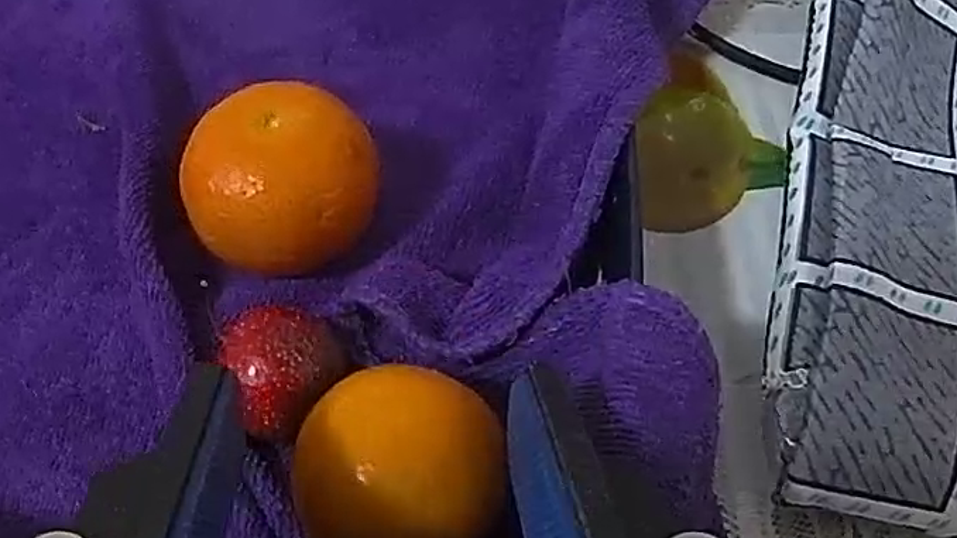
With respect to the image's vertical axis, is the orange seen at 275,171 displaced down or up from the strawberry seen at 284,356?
Up.
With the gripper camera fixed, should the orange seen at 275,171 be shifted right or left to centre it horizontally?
Right.
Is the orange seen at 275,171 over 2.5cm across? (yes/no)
Yes.
